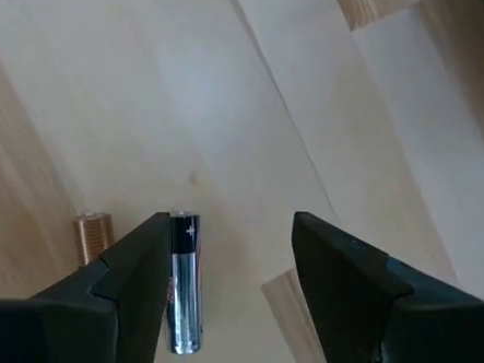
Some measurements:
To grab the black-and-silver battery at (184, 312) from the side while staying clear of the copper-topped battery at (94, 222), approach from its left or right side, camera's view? right
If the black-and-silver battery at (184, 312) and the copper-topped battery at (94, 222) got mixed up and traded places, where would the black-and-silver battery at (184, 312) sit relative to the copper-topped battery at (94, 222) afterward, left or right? left
